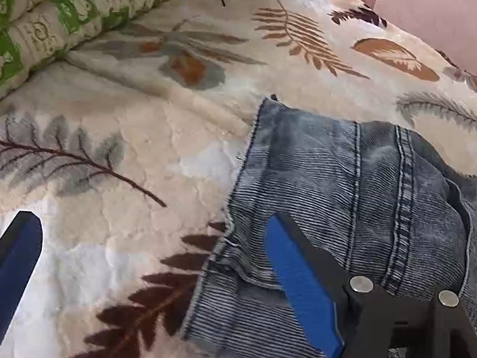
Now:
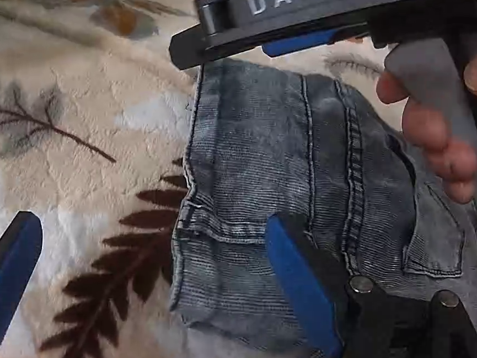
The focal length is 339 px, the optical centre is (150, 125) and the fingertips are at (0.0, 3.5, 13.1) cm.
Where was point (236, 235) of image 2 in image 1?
[263, 279]
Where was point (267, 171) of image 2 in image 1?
[305, 222]
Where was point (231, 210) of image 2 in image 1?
[263, 256]
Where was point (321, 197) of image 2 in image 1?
[360, 251]
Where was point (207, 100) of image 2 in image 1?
[258, 149]
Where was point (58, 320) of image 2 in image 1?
[88, 342]
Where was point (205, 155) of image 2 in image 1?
[247, 203]
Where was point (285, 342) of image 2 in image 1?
out of view
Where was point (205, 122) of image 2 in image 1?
[252, 171]
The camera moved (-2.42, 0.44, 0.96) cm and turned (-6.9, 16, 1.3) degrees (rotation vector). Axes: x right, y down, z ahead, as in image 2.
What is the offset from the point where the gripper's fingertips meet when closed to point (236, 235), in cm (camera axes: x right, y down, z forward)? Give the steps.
In image 1: (263, 279)
Lens distortion: too large to triangulate
Depth by eye ≈ 12.4 cm
Right of the camera ≈ 3.3 cm
Down from the camera ≈ 4.3 cm
From the fingertips = (right, down, depth) − fingertips = (3.3, 4.3, 12.4) − (0.0, 3.5, 13.1) = (3.3, 0.8, -0.7) cm
If I closed now, would that point be between the fingertips? maybe
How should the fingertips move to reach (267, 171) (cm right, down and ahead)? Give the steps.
In image 1: (305, 222)
Lens distortion: too large to triangulate
Depth by eye ≈ 15.4 cm
Right of the camera ≈ 5.6 cm
Down from the camera ≈ 2.2 cm
From the fingertips = (right, down, depth) − fingertips = (5.6, 2.2, 15.4) − (0.0, 3.5, 13.1) = (5.6, -1.3, 2.3) cm
If I closed now, would that point be between the fingertips? no
